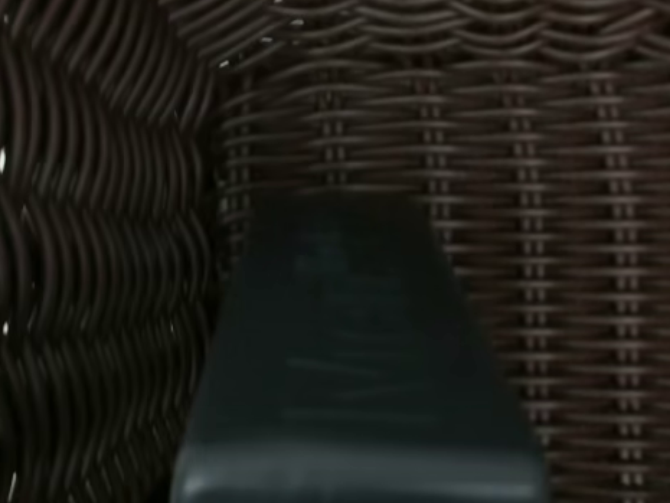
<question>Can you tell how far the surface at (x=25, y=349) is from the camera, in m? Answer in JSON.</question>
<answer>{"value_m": 0.14}</answer>
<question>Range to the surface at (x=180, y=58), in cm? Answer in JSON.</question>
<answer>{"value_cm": 20}</answer>
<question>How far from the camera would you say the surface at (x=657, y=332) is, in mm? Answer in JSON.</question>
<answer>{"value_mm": 210}</answer>
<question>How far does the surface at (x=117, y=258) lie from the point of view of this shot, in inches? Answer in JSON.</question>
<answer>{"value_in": 7}</answer>
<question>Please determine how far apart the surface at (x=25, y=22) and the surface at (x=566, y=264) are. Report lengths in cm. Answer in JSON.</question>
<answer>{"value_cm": 13}</answer>
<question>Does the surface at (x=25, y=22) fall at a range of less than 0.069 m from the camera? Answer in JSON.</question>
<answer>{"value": false}</answer>
